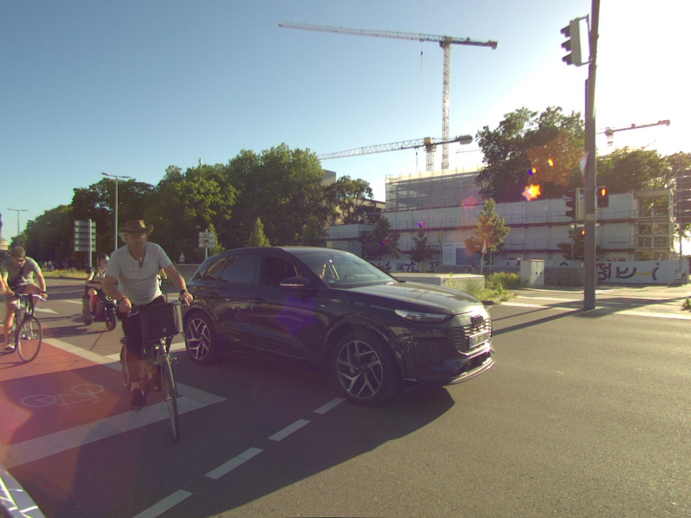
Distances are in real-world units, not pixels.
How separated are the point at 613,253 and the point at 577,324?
40695 mm

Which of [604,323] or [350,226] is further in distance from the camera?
[350,226]

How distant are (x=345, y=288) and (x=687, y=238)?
7368cm

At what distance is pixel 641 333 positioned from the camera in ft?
26.2

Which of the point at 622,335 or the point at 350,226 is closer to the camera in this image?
the point at 622,335

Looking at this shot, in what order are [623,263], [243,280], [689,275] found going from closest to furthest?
1. [243,280]
2. [689,275]
3. [623,263]

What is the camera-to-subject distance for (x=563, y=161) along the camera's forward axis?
52.5 m

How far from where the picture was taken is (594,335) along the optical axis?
7.91m

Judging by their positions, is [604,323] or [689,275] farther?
[689,275]

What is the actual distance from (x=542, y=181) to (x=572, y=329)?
5741 cm

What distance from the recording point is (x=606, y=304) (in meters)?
12.9

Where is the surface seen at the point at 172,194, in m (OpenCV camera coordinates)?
(-28.79, -10.40, 71.10)

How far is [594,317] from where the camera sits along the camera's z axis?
995 cm

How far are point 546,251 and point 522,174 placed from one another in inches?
725

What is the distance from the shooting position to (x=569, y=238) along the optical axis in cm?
4527

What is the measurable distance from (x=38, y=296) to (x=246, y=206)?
72072 mm

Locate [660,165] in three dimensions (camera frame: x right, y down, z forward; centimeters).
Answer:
(4352, -1251, 6059)

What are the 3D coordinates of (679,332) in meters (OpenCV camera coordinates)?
(5.80, 1.24, 7.64)

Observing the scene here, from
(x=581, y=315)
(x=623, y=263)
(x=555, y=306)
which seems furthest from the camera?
(x=623, y=263)

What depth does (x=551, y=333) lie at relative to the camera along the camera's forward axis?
26.8 feet

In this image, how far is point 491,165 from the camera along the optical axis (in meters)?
59.4

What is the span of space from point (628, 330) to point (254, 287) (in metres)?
7.43

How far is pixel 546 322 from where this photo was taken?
947 centimetres
